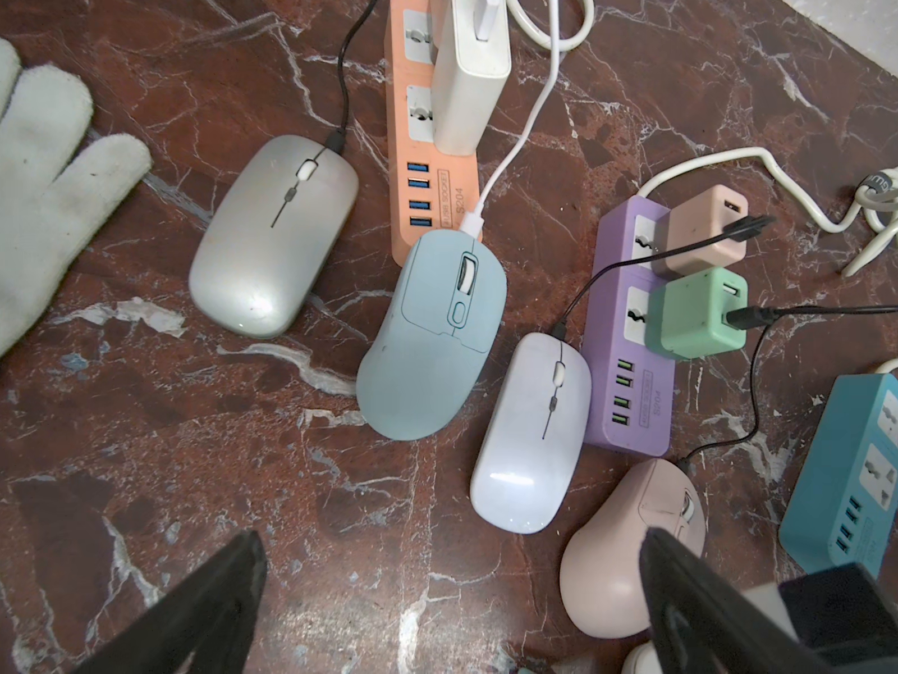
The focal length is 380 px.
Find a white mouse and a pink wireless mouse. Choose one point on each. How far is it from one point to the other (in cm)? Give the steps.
White mouse: at (534, 436), depth ~ 21.4 cm
Pink wireless mouse: at (654, 497), depth ~ 22.6 cm
Gap in the image plane ~ 8.3 cm
Depth gap = 22.6 - 21.4 = 1.2 cm
Straight-line distance = sqrt(gap in the image plane**2 + depth gap**2) = sqrt(8.3**2 + 1.2**2) = 8.4 cm
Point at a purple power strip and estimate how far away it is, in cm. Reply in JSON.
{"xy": [631, 373], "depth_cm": 23.3}
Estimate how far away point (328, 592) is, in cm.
19.6
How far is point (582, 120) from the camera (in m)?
0.297
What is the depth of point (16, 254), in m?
0.178
